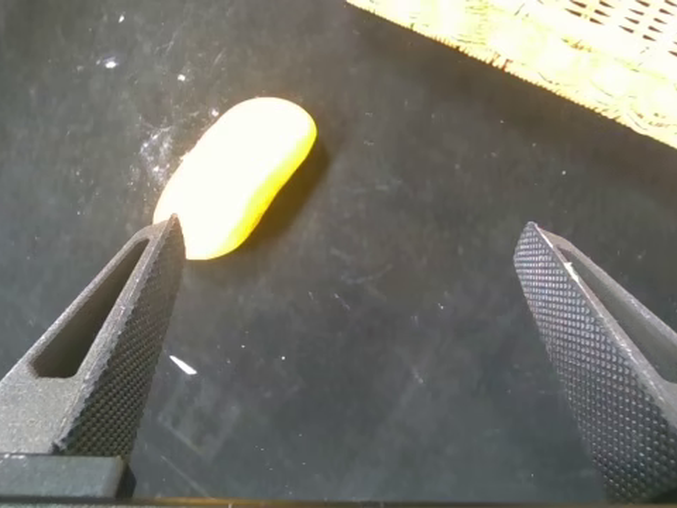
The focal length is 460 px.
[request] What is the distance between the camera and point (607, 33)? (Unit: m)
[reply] 0.206 m
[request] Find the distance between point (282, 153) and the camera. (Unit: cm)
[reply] 27.6 cm
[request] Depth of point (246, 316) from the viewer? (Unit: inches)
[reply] 12.1 in
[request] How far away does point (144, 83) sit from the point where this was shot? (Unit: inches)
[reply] 13.1 in
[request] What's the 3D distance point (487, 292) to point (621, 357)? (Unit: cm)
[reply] 19.6 cm
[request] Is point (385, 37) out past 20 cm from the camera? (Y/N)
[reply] Y
